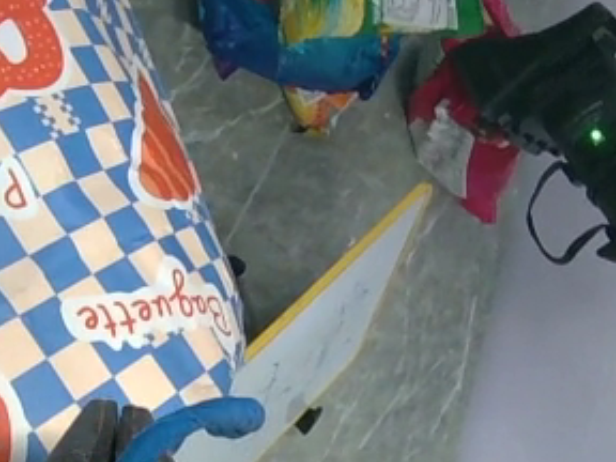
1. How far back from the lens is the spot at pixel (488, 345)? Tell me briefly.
About 39.4 in from the camera.
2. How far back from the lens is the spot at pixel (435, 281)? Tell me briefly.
About 33.9 in from the camera.
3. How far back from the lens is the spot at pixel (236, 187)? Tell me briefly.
About 24.8 in from the camera.
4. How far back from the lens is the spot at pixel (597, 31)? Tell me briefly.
About 23.6 in from the camera.
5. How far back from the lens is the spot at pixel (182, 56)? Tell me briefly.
About 22.7 in from the camera.
